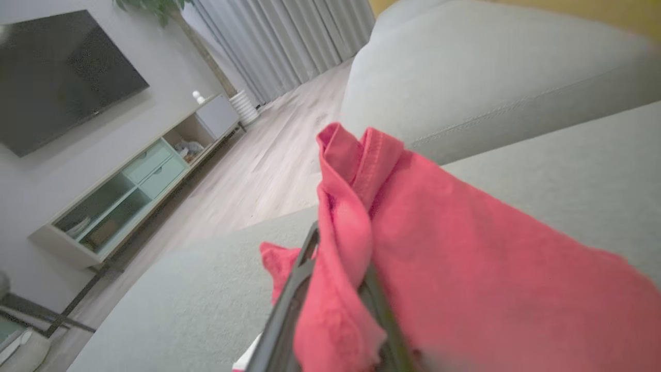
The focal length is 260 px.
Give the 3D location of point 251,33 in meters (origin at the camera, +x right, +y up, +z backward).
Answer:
(-1.017, 2.221, -3.220)

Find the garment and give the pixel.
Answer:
(351, 248)

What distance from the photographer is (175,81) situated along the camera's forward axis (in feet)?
8.668

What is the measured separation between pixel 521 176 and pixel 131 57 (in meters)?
3.172

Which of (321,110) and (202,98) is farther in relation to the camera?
(202,98)

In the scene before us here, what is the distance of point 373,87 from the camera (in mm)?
649

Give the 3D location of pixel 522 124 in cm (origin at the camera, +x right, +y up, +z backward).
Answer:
(28.6, 12.1, -36.9)

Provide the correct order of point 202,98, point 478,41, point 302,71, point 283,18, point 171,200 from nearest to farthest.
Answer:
point 478,41, point 171,200, point 202,98, point 283,18, point 302,71

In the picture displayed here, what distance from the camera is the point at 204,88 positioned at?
2.958 m

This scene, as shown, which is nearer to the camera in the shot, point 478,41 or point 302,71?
point 478,41

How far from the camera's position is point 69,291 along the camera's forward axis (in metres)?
1.564

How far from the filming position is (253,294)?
0.873 ft

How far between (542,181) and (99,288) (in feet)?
7.563

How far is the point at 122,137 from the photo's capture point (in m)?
2.049

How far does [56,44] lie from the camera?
1.712m

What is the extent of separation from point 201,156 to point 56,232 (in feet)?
3.828

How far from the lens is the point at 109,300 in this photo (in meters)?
1.424

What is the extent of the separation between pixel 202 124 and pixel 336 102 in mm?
1329
